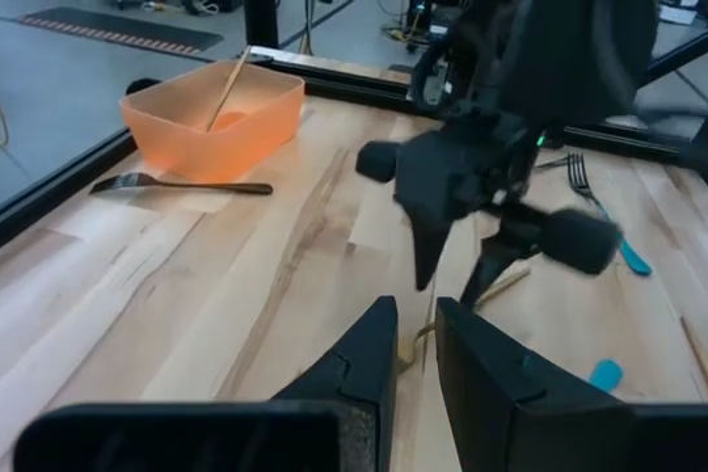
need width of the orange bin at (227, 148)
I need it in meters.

roughly 0.20 m

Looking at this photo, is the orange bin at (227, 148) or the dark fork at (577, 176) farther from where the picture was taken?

The dark fork lies farther out.

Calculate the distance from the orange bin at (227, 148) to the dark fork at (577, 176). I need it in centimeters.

Just about 43 cm.

